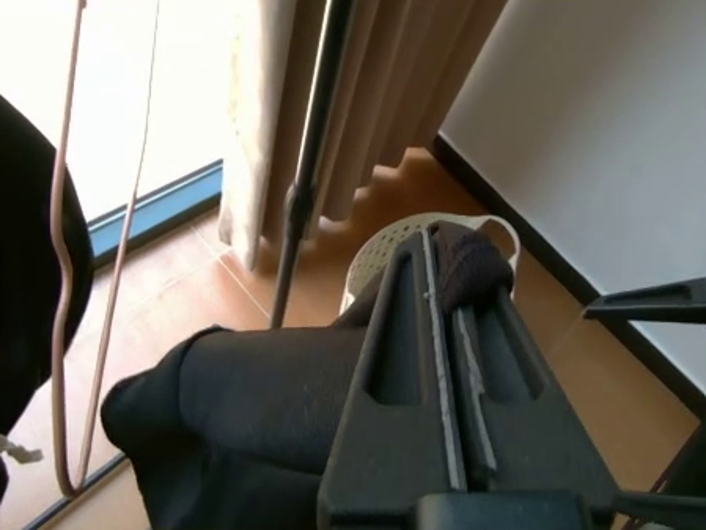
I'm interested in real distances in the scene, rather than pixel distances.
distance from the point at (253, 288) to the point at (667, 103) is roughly four feet
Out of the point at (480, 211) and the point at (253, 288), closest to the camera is the point at (253, 288).
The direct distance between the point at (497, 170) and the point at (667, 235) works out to two feet.
